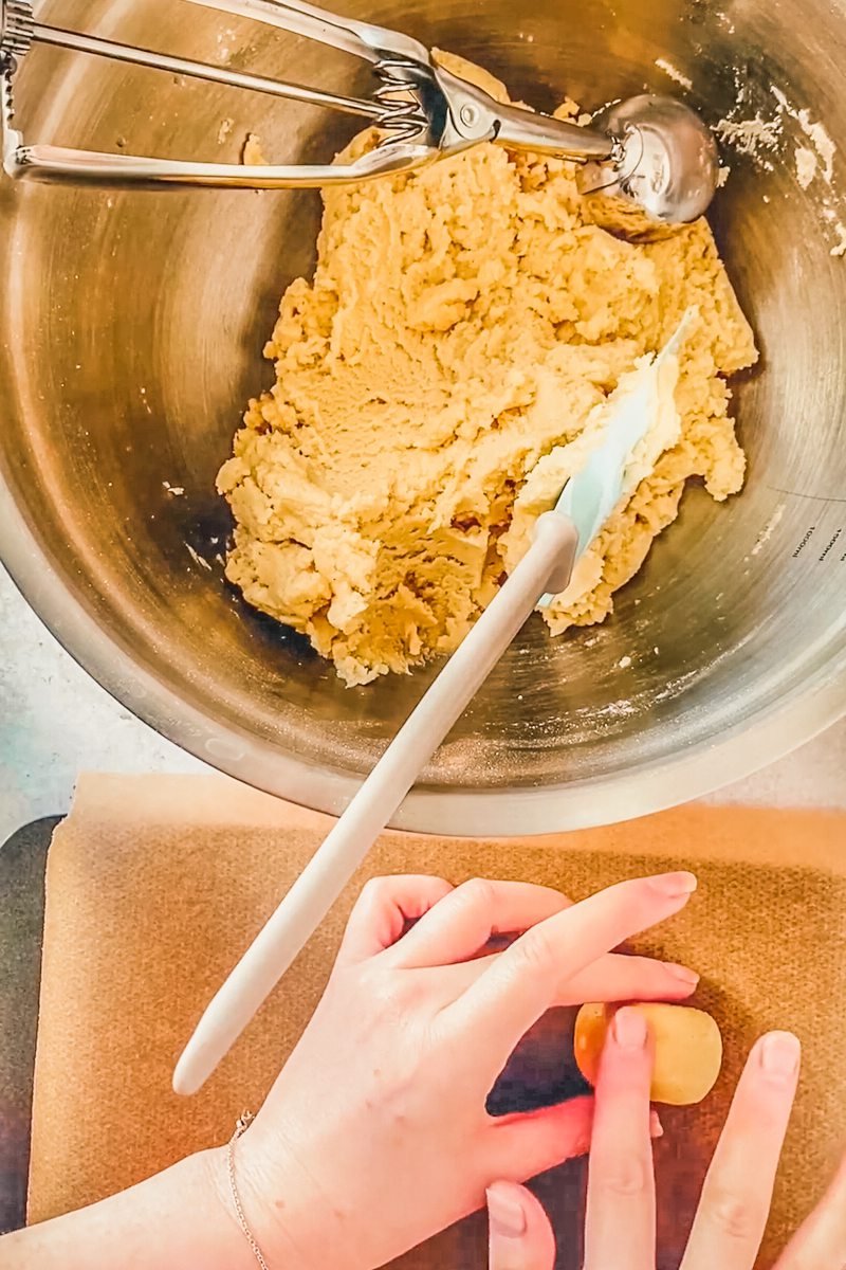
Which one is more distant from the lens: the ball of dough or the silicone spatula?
the ball of dough
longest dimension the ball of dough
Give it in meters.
0.047 metres
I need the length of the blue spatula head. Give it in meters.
0.087 metres
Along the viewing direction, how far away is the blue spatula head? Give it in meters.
0.416 metres
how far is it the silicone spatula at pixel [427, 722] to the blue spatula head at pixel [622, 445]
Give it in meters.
0.097 metres
